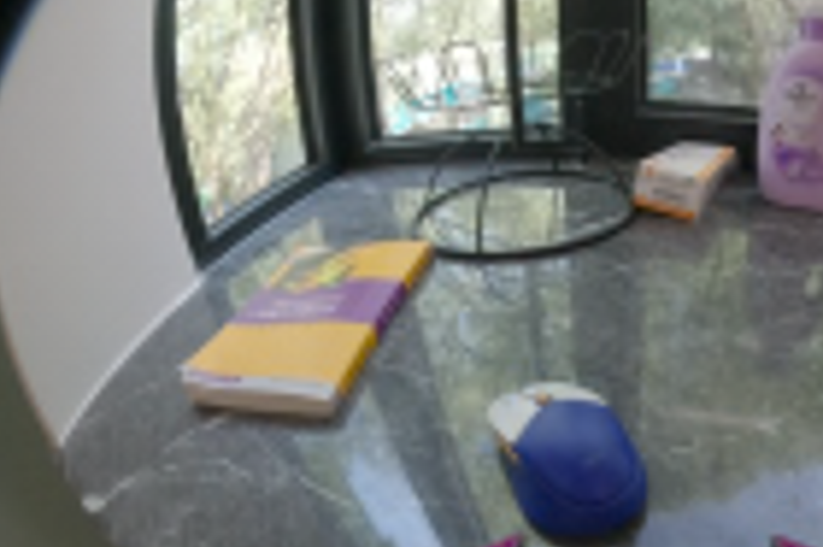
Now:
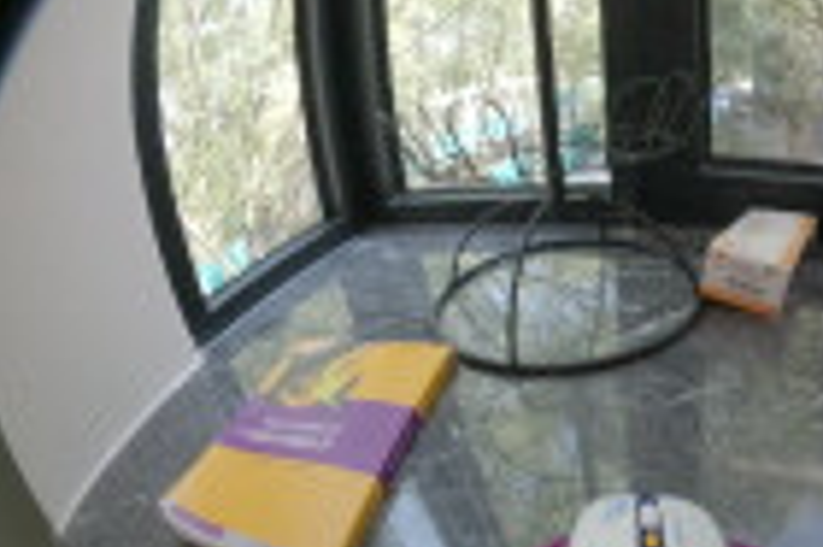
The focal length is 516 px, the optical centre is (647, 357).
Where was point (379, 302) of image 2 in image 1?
[363, 222]
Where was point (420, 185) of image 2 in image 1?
[397, 130]
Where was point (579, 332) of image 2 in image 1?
[532, 232]
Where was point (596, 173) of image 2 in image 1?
[550, 120]
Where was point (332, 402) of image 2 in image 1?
[332, 283]
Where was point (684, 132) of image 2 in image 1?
[620, 74]
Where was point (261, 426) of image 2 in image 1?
[270, 307]
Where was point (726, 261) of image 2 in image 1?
[653, 176]
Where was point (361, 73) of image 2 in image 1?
[346, 35]
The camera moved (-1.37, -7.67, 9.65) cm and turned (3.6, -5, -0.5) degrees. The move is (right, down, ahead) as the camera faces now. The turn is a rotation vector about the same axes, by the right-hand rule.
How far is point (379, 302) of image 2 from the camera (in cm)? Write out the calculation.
Same point in image 1: (363, 222)
Lens distortion: too large to triangulate
Depth: about 51.1 cm
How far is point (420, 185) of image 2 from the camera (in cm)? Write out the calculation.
Same point in image 1: (397, 130)
Lens distortion: too large to triangulate
Depth: about 72.4 cm
